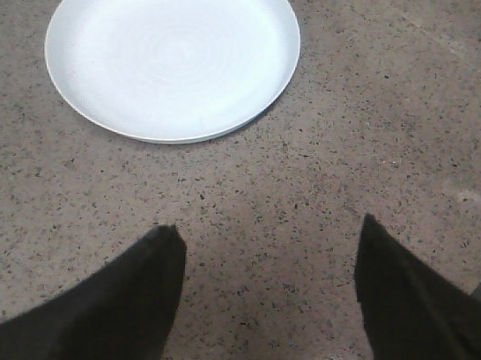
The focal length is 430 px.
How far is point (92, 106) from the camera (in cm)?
30.0
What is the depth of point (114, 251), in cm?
26.4
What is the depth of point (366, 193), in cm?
29.2
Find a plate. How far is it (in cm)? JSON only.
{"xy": [164, 55], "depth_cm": 33.4}
